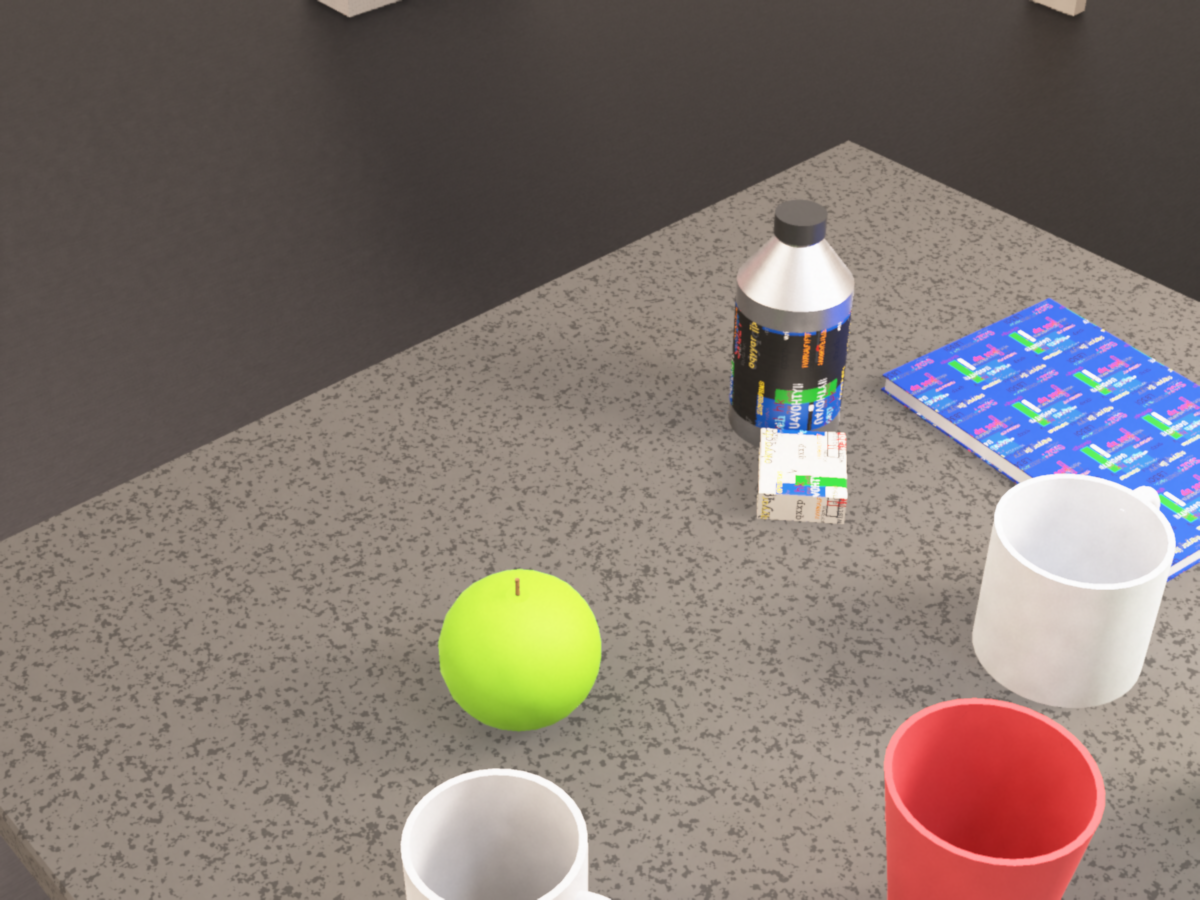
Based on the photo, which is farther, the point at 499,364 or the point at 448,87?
the point at 448,87

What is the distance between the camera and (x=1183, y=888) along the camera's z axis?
30.09 inches

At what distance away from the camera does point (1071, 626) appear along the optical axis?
0.819m

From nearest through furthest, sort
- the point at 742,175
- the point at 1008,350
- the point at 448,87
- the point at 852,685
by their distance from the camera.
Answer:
the point at 852,685
the point at 1008,350
the point at 742,175
the point at 448,87

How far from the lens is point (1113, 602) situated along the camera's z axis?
31.80 inches

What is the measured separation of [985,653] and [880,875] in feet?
0.499

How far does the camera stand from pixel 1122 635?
825 millimetres

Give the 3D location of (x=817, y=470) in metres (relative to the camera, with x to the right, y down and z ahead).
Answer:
(0.126, 0.012, 0.971)

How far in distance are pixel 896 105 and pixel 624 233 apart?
714mm

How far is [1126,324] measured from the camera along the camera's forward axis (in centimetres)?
112.9

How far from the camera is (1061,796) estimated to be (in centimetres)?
70.3

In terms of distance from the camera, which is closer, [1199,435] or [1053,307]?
[1199,435]

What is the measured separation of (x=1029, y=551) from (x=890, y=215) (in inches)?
16.32

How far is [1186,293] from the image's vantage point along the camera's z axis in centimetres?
269.7

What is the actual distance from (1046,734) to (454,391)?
48.6 centimetres

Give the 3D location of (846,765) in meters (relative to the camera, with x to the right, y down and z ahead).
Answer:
(0.121, 0.155, 0.822)

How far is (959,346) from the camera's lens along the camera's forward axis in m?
1.087

